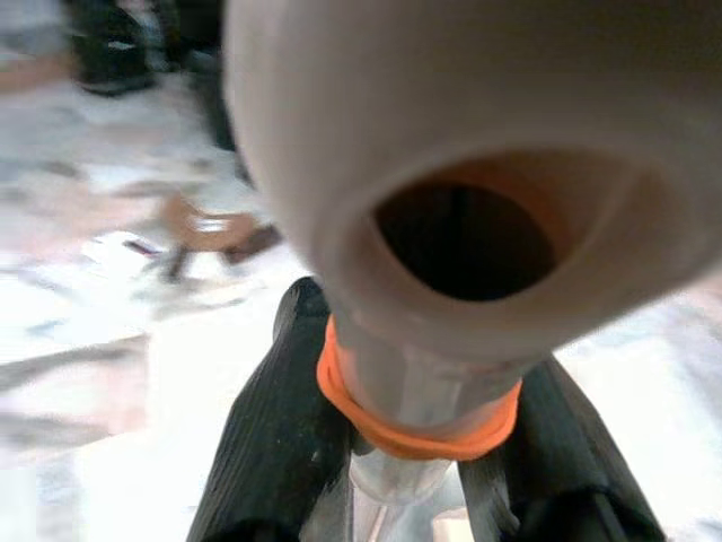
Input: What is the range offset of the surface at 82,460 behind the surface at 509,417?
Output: approximately 76.3 centimetres
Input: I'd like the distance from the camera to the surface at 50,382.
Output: approximately 92.8 centimetres
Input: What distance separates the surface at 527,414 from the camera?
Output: approximately 6.1 centimetres
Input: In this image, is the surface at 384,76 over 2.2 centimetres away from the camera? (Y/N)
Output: Y
